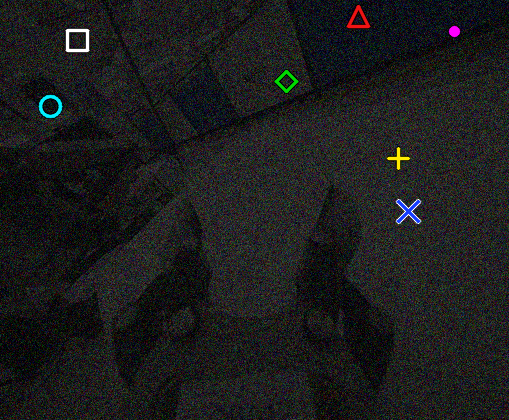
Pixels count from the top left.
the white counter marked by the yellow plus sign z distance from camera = 0.24 m.
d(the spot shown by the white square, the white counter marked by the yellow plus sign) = 7.01 m.
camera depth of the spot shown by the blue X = 0.19 m.
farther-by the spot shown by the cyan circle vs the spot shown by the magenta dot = 2.19 m.
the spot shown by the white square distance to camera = 4.16 m.
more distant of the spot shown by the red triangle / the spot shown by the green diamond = The spot shown by the green diamond.
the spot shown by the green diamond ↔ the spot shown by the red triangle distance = 0.85 m.
